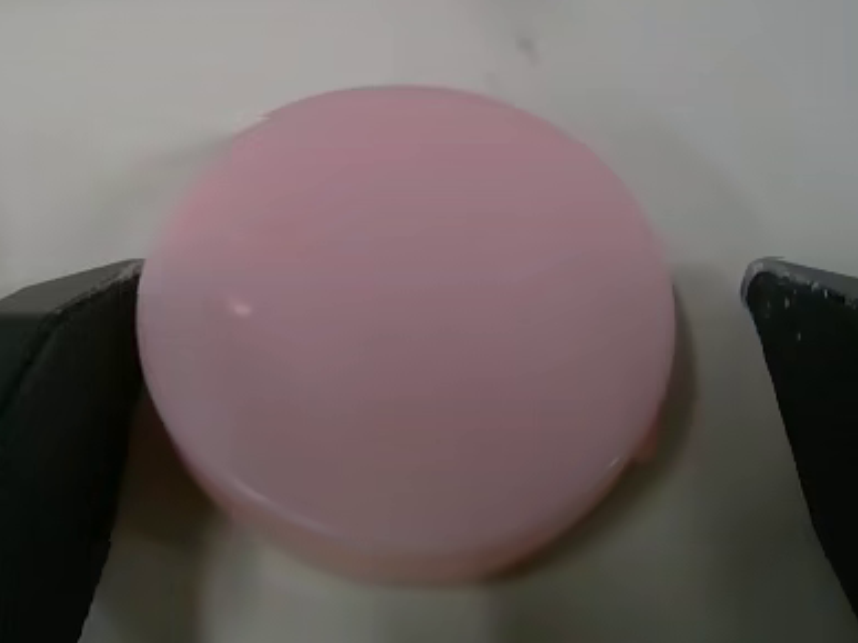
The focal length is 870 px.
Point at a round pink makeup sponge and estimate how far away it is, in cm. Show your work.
Position in the image: (405, 301)
Endpoints: (213, 166), (604, 492)
Size in pixels = sqrt((604 - 213)**2 + (492 - 166)**2) = 509 px
Real size ~ 5.3 cm
Distance = focal length * real size / size in pixels = 870 * 5.3 / 509 = 9.1 cm
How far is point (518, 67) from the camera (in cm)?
13.5
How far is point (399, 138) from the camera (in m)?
0.096
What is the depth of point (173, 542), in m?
0.091
